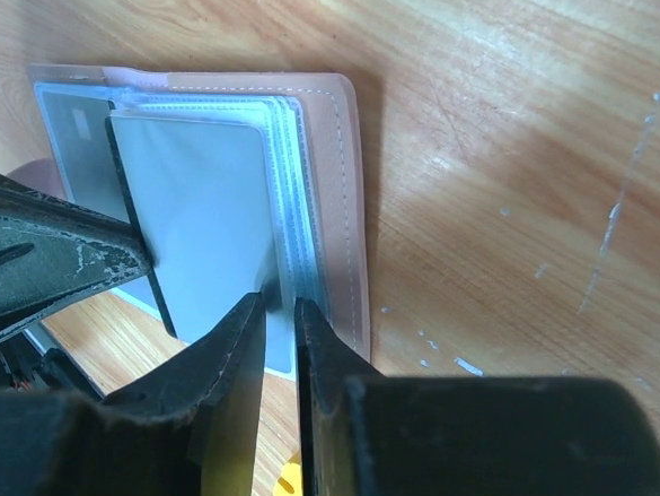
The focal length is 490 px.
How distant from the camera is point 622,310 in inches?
3.99

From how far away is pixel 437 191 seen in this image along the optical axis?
0.11 metres

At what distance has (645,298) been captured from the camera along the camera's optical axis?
9.8cm

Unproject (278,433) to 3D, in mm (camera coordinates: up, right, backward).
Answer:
(-76, -21, -197)

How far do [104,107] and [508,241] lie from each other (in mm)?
135

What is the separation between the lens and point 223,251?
0.15m

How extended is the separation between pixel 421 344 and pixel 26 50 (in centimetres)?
20.0

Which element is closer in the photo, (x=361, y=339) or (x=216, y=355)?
(x=216, y=355)

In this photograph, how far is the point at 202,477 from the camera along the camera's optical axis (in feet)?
0.20

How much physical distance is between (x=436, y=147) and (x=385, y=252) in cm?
3.2

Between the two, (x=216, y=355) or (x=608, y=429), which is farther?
(x=216, y=355)

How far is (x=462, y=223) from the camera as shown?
0.11 metres

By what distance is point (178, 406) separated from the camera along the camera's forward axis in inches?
2.69

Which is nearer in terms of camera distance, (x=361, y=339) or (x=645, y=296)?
(x=645, y=296)

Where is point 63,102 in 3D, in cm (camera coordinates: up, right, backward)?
(5.5, -10.0, -17.5)

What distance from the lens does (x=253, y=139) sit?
124mm

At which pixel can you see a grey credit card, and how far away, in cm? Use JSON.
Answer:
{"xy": [198, 226], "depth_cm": 15.0}

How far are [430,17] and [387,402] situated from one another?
8.9cm
